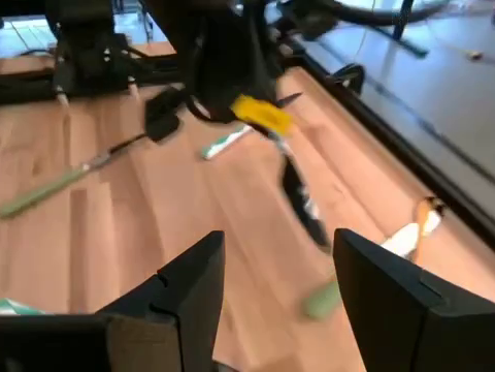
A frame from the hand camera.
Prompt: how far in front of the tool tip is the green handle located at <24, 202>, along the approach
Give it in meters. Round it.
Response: Looks like 0.24 meters.

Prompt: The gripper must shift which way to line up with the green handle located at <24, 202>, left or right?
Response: For the green handle located at <24, 202>, it's left.

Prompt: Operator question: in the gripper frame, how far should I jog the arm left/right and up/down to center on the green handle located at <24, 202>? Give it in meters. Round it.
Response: It's 0.26 meters to the left and 0.09 meters down.

